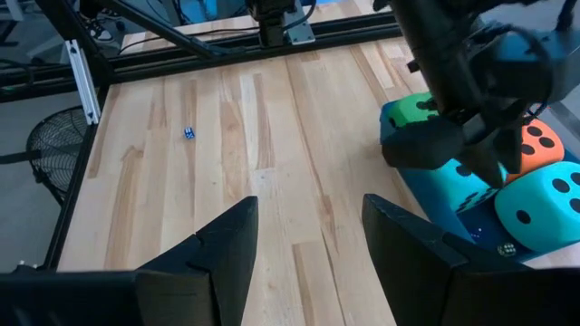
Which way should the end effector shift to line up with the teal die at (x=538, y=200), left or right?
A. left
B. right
B
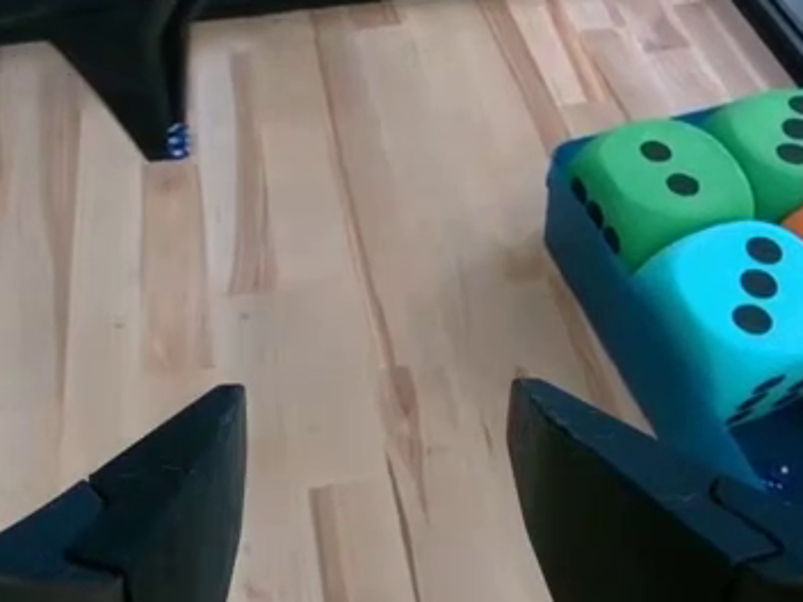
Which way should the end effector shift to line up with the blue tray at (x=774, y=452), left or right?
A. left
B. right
B
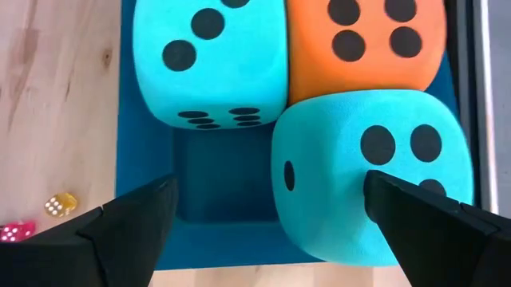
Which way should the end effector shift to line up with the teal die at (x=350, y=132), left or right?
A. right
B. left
A
